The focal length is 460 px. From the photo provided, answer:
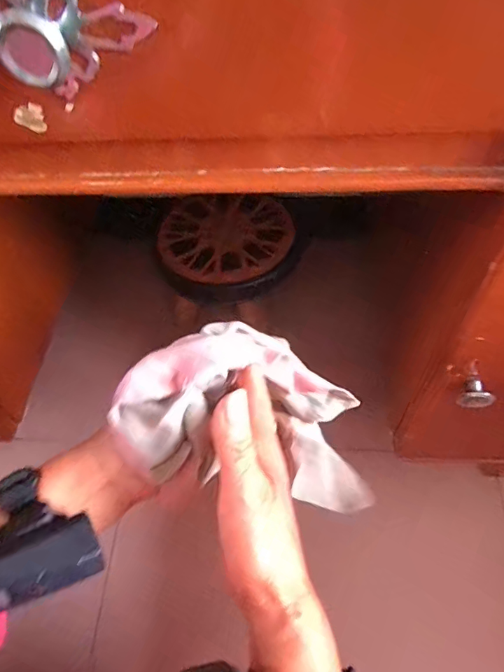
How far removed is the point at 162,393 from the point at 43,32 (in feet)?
0.683

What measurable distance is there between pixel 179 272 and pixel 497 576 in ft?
2.241

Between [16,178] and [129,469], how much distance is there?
20.9 cm

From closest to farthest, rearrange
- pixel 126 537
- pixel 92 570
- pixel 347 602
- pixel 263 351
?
1. pixel 92 570
2. pixel 263 351
3. pixel 126 537
4. pixel 347 602

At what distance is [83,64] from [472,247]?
2.136 feet

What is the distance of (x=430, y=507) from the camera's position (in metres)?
0.791

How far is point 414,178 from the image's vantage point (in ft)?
0.950

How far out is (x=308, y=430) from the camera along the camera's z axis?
16.38 inches

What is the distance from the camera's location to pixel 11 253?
58.6cm

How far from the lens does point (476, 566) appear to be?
71.6cm

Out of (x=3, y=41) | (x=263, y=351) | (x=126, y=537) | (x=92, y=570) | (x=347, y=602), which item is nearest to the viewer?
(x=3, y=41)

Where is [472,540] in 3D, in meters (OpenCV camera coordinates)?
(0.350, 0.324, 0.734)

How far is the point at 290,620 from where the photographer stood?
24.3cm

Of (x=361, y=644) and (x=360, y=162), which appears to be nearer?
(x=360, y=162)

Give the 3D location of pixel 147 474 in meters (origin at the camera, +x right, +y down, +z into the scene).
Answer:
(-0.073, 0.097, 0.323)

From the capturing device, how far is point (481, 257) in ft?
2.381

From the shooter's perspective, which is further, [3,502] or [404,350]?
[404,350]

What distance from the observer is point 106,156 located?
0.292 meters

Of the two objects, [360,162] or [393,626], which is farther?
[393,626]

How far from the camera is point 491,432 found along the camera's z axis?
0.765 metres

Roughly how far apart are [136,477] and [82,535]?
61 mm

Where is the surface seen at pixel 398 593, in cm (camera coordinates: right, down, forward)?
(24.3, 42.6, 76.5)

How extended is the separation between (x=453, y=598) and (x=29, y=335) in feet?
2.479
